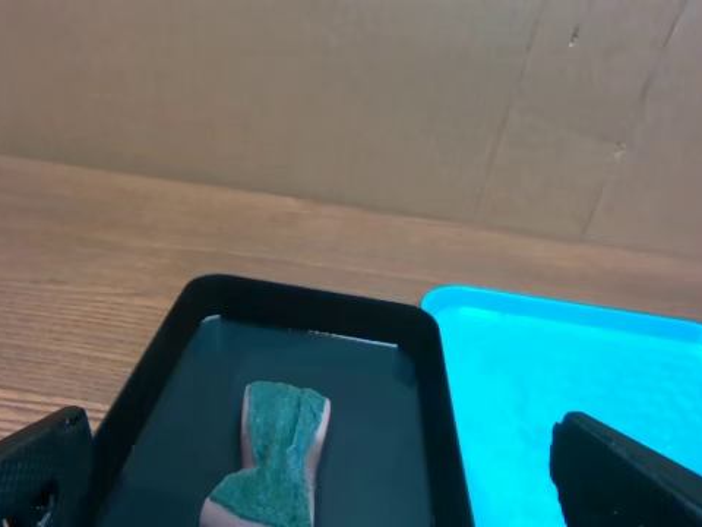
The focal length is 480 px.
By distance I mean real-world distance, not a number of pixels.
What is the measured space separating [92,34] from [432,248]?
1.566 ft

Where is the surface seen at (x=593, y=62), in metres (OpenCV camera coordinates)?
(0.269, -0.225, 0.543)

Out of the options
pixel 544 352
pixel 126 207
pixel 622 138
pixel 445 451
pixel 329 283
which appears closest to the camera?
pixel 445 451

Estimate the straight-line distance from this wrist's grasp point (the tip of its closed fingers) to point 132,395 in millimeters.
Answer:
201

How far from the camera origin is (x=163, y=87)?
1.886 ft

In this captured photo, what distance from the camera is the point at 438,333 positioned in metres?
0.349

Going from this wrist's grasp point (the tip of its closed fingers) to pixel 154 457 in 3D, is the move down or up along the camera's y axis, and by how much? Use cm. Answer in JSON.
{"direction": "down", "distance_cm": 7.5}

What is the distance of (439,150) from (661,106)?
0.254 meters

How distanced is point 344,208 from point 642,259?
15.20 inches

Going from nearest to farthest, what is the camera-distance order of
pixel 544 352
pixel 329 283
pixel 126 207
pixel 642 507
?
pixel 642 507
pixel 544 352
pixel 329 283
pixel 126 207

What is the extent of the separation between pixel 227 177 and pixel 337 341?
0.347 meters

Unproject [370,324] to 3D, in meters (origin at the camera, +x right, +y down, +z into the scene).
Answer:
(0.015, 0.047, 0.371)

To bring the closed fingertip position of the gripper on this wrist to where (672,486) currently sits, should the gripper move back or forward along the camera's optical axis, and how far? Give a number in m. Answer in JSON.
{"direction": "back", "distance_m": 0.027}

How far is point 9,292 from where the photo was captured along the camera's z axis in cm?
36.6

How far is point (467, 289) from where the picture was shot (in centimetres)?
45.3

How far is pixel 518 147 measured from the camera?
592 mm

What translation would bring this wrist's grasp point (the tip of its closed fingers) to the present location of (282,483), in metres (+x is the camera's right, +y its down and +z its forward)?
(-0.028, 0.077, 0.142)

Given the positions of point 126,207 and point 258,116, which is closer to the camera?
point 126,207

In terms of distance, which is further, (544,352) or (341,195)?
(341,195)

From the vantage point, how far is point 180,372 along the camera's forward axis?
1.044 feet

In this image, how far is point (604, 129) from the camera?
22.75 inches

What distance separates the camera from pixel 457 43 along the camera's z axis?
539mm

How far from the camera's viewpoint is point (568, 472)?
9.3 centimetres

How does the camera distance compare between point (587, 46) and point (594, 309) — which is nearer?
point (594, 309)

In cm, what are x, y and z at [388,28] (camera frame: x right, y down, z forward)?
(4.1, -26.3, 53.5)

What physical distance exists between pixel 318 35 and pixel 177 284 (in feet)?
1.074

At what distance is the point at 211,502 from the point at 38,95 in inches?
23.46
